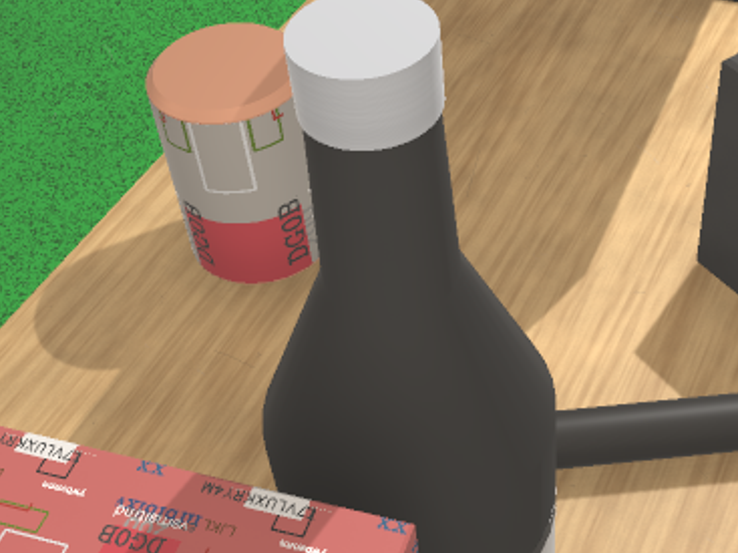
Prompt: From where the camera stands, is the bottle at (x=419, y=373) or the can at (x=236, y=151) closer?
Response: The bottle.

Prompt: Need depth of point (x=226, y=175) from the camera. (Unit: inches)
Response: Approximately 22 inches.

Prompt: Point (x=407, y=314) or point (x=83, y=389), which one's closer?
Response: Point (x=407, y=314).

